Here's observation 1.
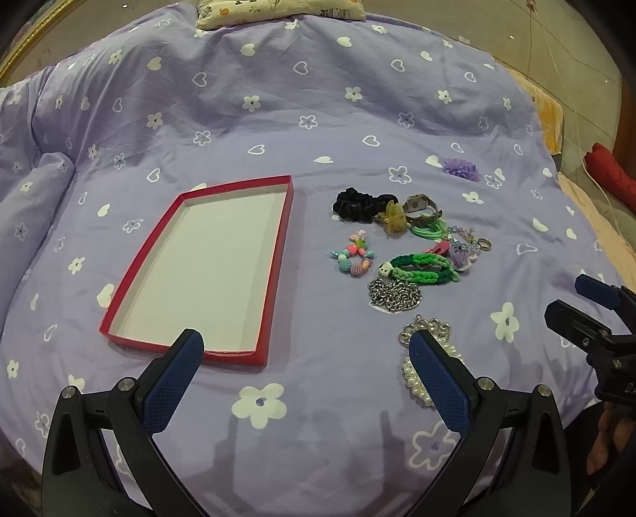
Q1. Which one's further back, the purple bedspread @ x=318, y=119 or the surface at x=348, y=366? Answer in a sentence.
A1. The purple bedspread @ x=318, y=119 is further away.

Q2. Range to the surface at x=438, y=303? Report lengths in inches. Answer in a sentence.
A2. The surface at x=438, y=303 sits about 8.9 inches away.

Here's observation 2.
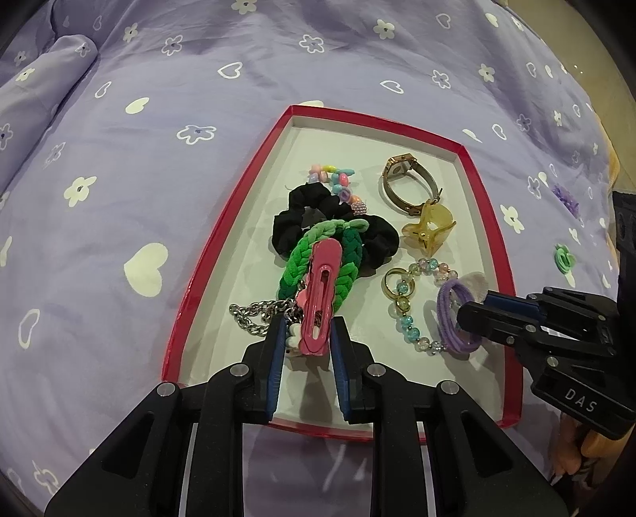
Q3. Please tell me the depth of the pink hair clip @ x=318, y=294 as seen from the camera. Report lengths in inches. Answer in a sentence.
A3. I'd estimate 4.7 inches.

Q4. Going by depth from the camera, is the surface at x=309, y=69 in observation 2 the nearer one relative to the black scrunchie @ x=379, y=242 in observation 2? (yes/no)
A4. no

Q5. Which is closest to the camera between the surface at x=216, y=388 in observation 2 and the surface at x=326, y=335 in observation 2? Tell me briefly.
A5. Should be the surface at x=216, y=388 in observation 2.

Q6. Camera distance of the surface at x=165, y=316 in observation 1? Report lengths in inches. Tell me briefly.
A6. Around 9.7 inches.

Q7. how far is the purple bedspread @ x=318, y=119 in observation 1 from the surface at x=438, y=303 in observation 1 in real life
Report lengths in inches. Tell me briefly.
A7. Around 18.7 inches, point to point.

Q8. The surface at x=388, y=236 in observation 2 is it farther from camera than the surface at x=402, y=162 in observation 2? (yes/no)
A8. no

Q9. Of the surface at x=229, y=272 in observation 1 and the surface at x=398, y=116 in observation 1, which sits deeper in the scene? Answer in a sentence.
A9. That would be the surface at x=398, y=116 in observation 1.

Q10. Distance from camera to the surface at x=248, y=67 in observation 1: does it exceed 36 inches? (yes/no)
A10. no

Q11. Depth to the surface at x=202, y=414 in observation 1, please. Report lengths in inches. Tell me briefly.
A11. 6.2 inches.

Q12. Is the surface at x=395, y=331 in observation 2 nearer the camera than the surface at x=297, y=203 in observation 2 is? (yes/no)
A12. yes

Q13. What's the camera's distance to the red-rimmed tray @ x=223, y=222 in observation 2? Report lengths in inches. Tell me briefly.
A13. Estimated at 6.0 inches.

